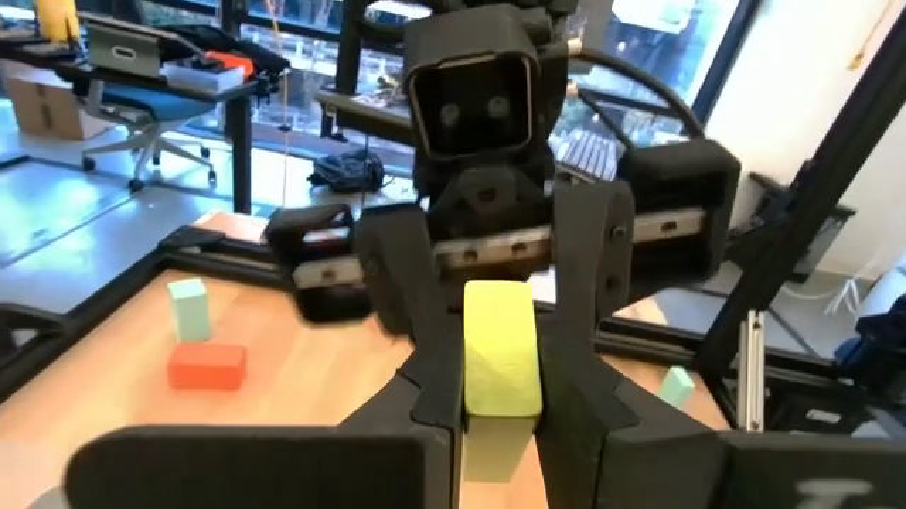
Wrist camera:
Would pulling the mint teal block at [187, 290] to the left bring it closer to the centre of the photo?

no

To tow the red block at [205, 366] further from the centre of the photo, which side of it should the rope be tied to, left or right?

left

